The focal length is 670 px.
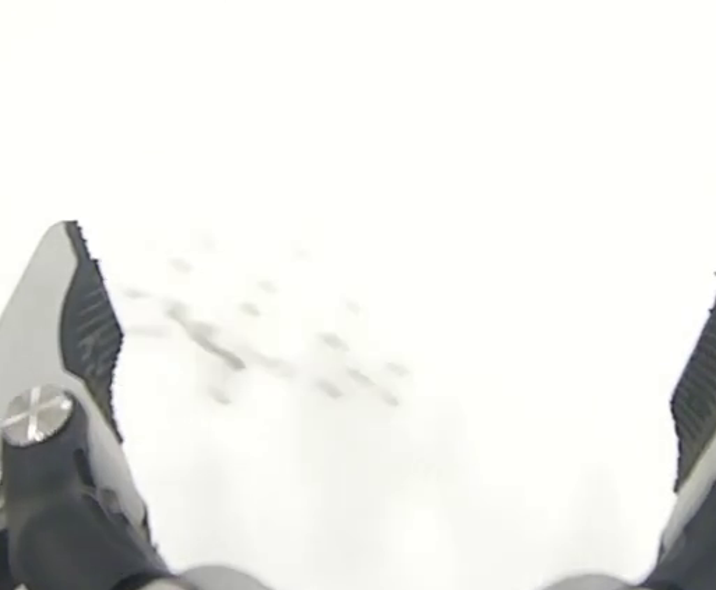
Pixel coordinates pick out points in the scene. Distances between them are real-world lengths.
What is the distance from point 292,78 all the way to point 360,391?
0.13 metres

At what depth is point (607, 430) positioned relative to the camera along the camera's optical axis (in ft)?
0.69

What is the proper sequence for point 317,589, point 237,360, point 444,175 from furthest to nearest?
point 444,175 > point 237,360 > point 317,589

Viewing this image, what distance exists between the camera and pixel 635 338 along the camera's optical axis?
22.0cm

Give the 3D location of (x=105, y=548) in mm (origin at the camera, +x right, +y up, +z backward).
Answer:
(-24, -25, -71)

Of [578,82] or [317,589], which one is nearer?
[317,589]

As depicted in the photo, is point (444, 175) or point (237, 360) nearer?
point (237, 360)

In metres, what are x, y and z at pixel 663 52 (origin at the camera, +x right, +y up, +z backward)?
(0.133, 0.102, -0.267)

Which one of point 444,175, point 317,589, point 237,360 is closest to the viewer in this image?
point 317,589

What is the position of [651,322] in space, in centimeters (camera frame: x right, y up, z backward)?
(9.9, -0.9, -22.1)

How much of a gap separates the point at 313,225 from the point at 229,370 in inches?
2.29

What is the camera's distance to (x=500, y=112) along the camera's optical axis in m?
0.26

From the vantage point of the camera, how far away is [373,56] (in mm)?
273

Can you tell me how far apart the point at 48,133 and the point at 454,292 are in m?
0.17

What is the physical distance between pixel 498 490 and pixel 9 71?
0.835ft

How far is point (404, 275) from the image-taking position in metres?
0.23

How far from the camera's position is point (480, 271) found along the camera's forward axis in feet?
0.76

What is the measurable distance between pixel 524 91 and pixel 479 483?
0.15 m

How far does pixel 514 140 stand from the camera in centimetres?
25.3

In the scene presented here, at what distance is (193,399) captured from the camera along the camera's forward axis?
0.22m

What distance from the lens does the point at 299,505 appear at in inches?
8.10

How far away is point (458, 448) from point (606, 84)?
15.8cm

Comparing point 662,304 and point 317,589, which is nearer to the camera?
point 317,589
